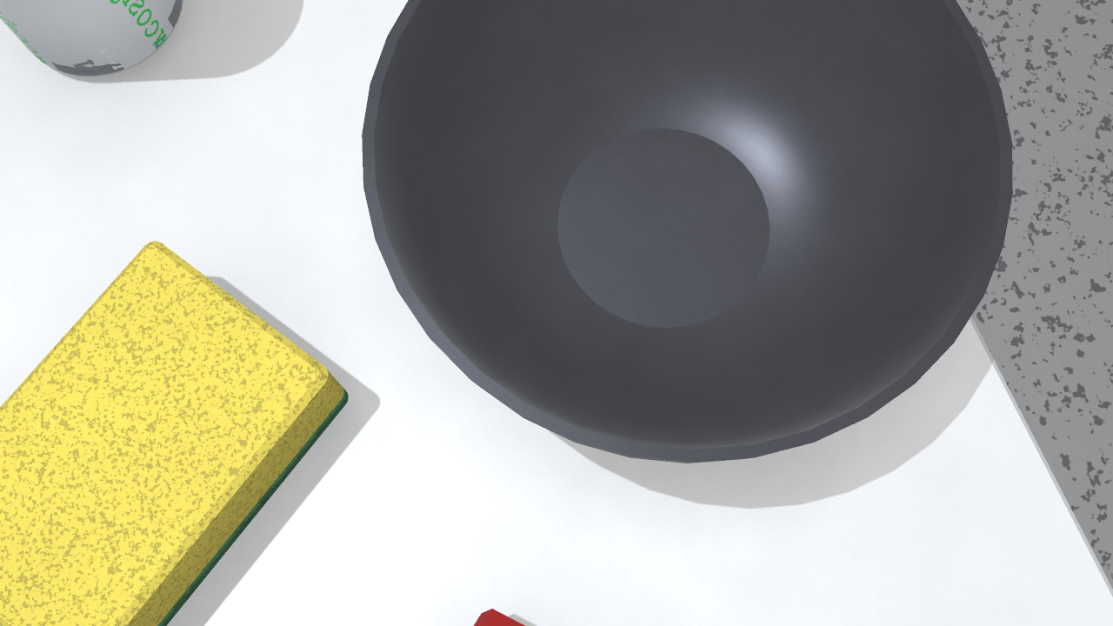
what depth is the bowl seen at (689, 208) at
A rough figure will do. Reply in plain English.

Close to 33 cm.

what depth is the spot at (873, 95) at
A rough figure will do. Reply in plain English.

Close to 31 cm.

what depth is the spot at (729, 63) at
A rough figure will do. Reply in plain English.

Close to 33 cm.

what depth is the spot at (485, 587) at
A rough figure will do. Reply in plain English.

Close to 31 cm.

